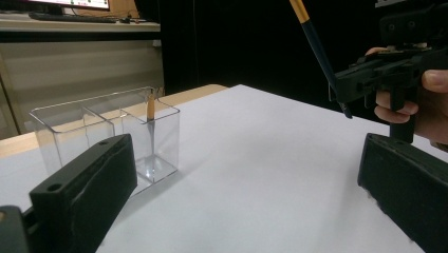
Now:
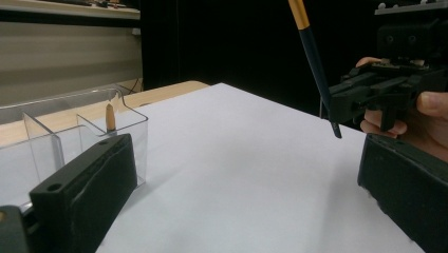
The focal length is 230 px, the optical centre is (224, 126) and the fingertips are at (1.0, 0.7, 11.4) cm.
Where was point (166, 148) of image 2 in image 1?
[194, 141]
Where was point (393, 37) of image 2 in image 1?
[394, 25]
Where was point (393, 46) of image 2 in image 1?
[395, 33]
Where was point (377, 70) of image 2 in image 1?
[383, 56]
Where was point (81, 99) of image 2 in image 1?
[124, 96]
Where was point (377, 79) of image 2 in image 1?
[383, 64]
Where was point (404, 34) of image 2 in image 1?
[403, 21]
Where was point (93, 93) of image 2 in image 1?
[133, 90]
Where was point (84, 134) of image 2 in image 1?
[130, 121]
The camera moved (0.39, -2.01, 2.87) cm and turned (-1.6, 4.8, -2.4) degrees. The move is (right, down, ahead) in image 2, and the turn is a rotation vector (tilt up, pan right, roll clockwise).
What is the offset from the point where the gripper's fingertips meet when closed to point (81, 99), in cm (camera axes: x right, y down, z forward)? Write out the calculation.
Match in image 1: (124, 96)
Lens distortion: small
Without the rotation = (124, 96) rotated by (1.6, -4.8, 2.4) degrees = (101, 83)
Shift in x = 101 - 81 = 20 px
Pixels from centre = 101 - 224 = -123 px
Depth = (focal length × move right - pixels from centre × move ahead) / shift = (230 × 0.39 - (-123) × 2.87) / 20 = (89.7 - (-353.01)) / 20 = 442.71 / 20 = 22.1 cm
Right of the camera ≈ -13.9 cm
Down from the camera ≈ -2.6 cm
Offset = (right, down, depth) - fingertips = (-13.9, -2.6, 22.1) - (1.0, 0.7, 11.4) = (-14.9, -3.3, 10.7) cm
If I closed now, would that point be between the fingertips? no
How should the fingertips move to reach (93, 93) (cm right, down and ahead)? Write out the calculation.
Match in image 1: (133, 90)
Lens distortion: small
Without the rotation = (133, 90) rotated by (1.6, -4.8, 2.4) degrees = (111, 78)
Shift in x = 111 - 93 = 18 px
Pixels from centre = 111 - 224 = -113 px
Depth = (focal length × move right - pixels from centre × move ahead) / shift = (230 × 0.39 - (-113) × 2.87) / 18 = (89.7 - (-324.31)) / 18 = 414.01 / 18 = 23.0 cm
Right of the camera = (x - centre x) × depth / focal length = (93 - 224) × 23.0 / 230 = -13.1 cm
Down from the camera = (y - centre y) × depth / focal length = (93 - 126) × 23.0 / 230 = -3.3 cm
Offset = (right, down, depth) - fingertips = (-13.1, -3.3, 23.0) - (1.0, 0.7, 11.4) = (-14.1, -4.0, 11.6) cm
If I closed now, would that point be between the fingertips? no
